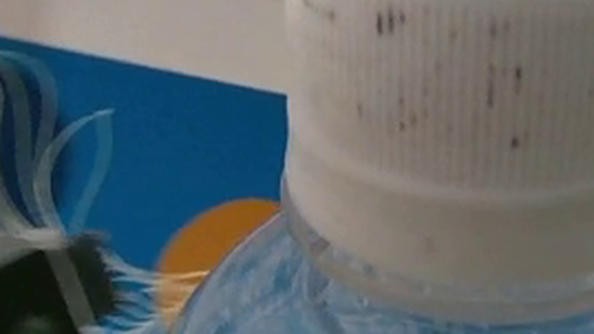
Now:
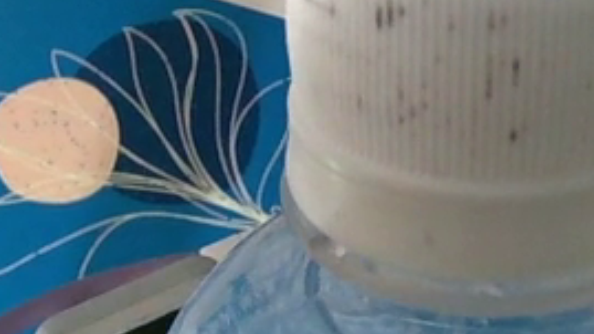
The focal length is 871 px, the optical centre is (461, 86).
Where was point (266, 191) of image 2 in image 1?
[86, 225]
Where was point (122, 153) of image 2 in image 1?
out of view
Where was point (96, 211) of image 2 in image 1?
out of view
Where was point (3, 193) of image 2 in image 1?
out of view
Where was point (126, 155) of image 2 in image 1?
out of view
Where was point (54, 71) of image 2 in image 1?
out of view
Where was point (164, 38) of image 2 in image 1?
out of view
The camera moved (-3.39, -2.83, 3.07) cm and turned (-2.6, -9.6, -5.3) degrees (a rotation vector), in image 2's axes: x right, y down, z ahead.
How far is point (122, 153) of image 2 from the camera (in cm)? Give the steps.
Match in image 1: out of view, so can't triangulate
Depth ≈ 72.4 cm
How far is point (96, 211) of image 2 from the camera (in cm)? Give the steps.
Match in image 1: out of view, so can't triangulate
Depth ≈ 71.0 cm
